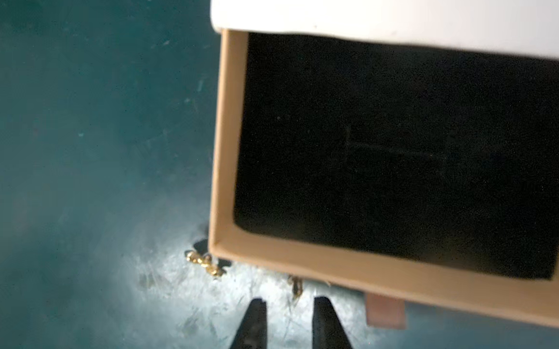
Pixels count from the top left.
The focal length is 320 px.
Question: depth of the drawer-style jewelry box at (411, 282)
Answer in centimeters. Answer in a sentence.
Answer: Its depth is about 8.4 centimeters.

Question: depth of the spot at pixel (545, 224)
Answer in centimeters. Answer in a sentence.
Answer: Its depth is about 8.8 centimeters.

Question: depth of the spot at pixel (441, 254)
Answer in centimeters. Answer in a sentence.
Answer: Its depth is about 9.4 centimeters.

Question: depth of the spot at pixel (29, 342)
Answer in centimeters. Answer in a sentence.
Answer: Its depth is about 15.4 centimeters.

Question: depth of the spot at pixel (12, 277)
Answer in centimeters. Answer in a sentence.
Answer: Its depth is about 14.9 centimeters.

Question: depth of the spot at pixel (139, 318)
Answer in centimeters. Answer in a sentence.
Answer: Its depth is about 14.1 centimeters.

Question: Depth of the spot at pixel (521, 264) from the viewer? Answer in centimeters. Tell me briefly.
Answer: Roughly 9.0 centimeters.

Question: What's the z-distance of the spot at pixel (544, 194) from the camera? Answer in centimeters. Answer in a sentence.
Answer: Its depth is about 8.7 centimeters.

